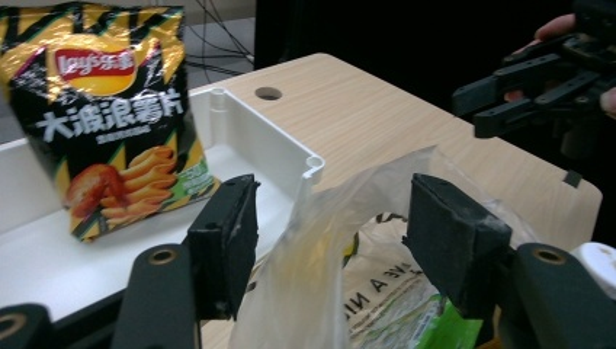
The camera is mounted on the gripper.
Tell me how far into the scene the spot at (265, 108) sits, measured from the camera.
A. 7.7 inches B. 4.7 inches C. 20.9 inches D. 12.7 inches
C
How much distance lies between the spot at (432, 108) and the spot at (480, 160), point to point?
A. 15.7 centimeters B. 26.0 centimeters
A
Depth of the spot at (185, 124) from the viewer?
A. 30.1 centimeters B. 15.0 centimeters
A
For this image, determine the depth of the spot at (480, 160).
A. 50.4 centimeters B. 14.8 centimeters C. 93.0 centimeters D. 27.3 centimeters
A
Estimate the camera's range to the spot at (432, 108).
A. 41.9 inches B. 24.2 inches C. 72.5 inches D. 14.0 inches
B
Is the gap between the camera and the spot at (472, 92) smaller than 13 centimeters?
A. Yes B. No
B
